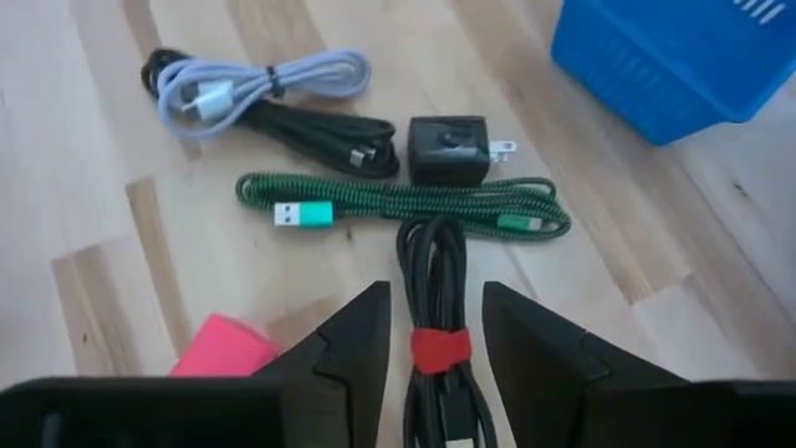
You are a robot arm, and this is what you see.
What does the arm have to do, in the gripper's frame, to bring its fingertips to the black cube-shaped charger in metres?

For the tool tip to get to the black cube-shaped charger, move it 0.015 m right, 0.020 m up and 0.108 m forward.

